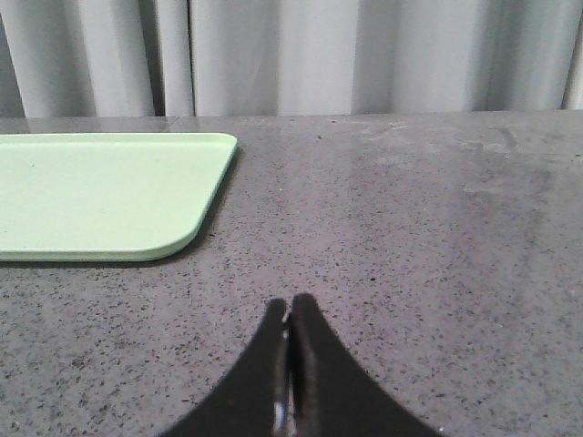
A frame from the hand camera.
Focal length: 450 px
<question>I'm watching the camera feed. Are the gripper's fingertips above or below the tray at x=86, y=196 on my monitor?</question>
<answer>In the image, the gripper's fingertips are below the tray at x=86, y=196.</answer>
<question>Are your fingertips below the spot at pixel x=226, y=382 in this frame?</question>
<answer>No.</answer>
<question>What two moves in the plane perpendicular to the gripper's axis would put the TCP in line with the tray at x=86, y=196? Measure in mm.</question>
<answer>You'd move 182 millimetres left and 58 millimetres down.</answer>
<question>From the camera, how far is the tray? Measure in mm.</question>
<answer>It's roughly 395 millimetres from the lens.</answer>
